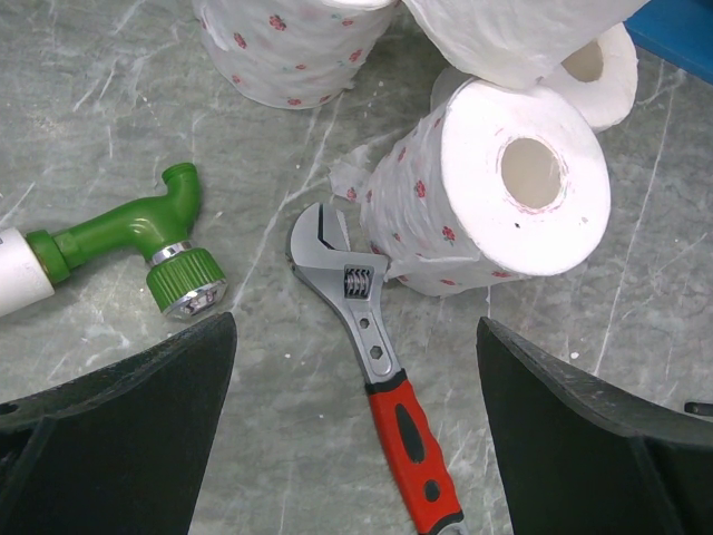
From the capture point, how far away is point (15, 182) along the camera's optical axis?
272 mm

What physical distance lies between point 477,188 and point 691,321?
13.26 inches

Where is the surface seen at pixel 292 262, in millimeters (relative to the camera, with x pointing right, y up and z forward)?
(-40, 3, 307)

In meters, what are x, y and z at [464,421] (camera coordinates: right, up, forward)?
(0.078, -0.111, 0.342)

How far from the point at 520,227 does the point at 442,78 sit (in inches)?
6.40

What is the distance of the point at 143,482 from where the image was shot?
0.298ft

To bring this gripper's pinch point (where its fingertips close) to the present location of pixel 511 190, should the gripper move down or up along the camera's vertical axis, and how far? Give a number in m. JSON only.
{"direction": "up", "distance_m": 0.059}

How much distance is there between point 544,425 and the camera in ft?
0.31

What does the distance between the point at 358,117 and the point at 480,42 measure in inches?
5.55

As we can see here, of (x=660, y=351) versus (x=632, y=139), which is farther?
(x=632, y=139)

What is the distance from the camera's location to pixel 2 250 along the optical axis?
22.7 cm

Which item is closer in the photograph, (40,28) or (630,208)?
(40,28)

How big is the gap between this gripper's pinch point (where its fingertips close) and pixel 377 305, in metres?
0.17

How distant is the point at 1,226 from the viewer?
0.27 meters

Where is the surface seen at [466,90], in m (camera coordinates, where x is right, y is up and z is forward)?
(0.056, 0.090, 0.243)

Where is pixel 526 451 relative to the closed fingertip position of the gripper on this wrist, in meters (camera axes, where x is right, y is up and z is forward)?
(0.038, -0.022, -0.046)

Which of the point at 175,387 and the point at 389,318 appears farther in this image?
the point at 389,318

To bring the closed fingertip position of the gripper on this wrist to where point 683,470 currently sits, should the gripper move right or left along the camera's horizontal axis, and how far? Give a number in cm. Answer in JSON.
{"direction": "right", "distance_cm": 3.7}

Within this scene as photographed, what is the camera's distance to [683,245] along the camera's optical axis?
448mm

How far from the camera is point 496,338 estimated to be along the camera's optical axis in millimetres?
128

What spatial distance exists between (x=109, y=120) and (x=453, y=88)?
22.9 cm

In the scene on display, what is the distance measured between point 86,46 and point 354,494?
32.4 cm

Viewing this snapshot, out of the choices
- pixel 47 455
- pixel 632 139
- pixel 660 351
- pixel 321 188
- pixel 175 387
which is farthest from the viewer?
pixel 632 139

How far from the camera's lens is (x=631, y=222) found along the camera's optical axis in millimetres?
429

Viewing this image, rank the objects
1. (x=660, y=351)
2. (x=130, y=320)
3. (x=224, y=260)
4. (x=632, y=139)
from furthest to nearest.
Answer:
(x=632, y=139) → (x=660, y=351) → (x=224, y=260) → (x=130, y=320)

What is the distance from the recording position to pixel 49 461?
64mm

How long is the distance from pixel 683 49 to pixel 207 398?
0.57m
